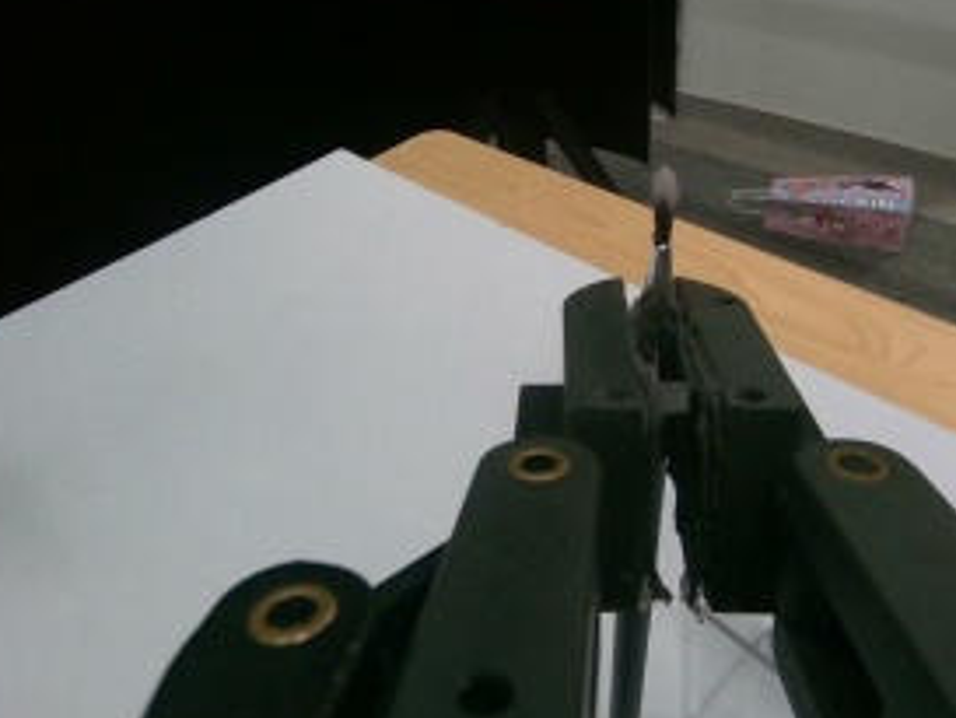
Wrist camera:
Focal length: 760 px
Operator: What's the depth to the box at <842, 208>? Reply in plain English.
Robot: From the lens, the box at <842, 208> is about 146.3 centimeters away.
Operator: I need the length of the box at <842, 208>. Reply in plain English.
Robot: Measured along its longest side, the box at <842, 208> is about 27.0 centimeters.
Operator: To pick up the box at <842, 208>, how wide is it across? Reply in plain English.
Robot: The span of the box at <842, 208> from edge to edge is 12.8 centimeters.
